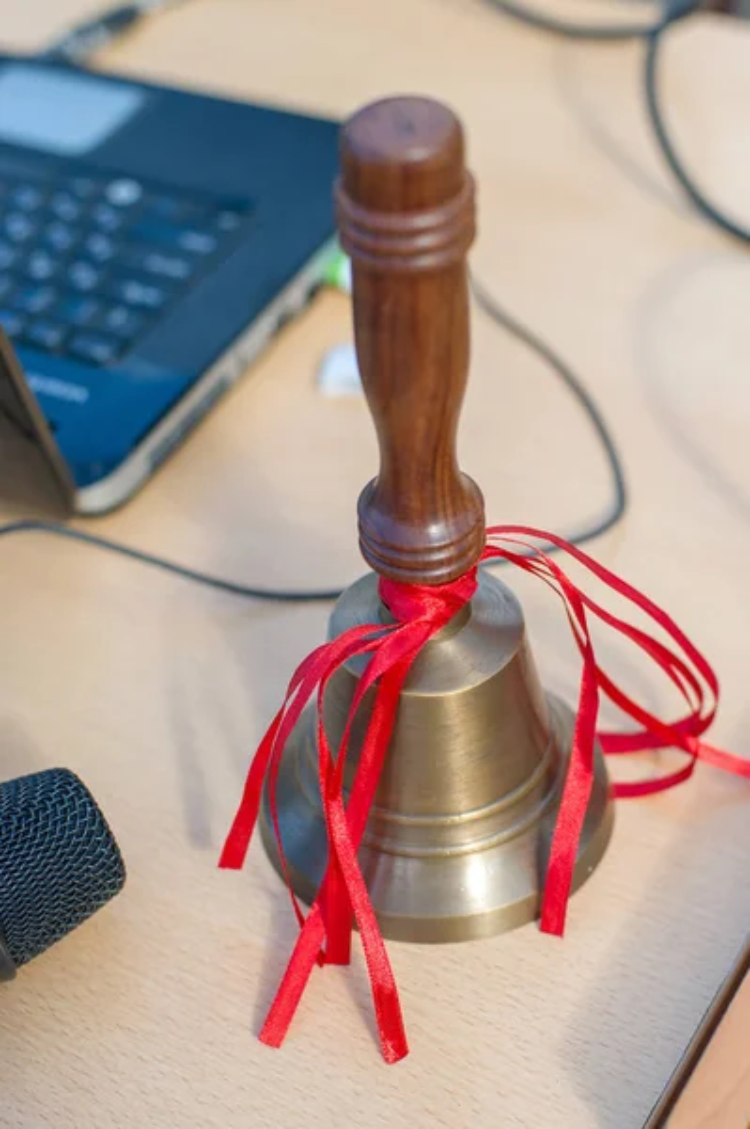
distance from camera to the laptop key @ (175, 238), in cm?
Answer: 75 cm
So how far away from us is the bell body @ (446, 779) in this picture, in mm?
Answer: 517 mm
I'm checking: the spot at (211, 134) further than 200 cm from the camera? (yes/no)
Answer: no
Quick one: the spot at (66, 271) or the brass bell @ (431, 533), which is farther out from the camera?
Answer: the spot at (66, 271)
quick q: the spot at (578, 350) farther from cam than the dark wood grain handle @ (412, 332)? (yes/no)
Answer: yes
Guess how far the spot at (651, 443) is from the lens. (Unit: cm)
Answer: 68 cm
